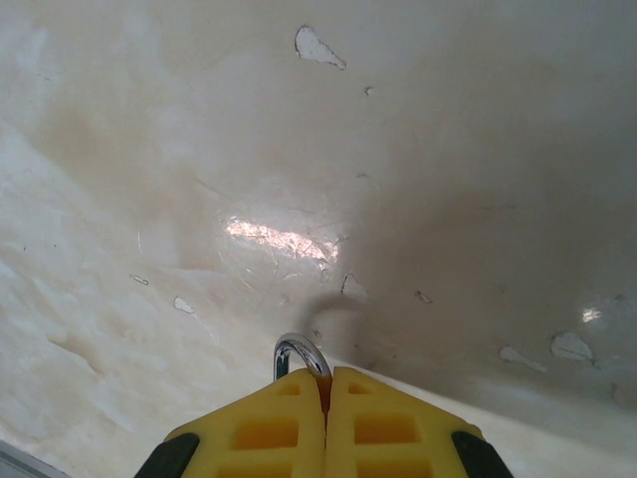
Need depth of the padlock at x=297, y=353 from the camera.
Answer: around 0.099 m
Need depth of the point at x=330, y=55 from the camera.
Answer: around 0.078 m
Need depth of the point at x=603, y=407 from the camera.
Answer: around 0.084 m
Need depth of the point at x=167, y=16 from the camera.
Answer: around 0.087 m
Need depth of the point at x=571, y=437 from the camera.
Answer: around 0.089 m
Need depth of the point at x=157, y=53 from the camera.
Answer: around 0.092 m
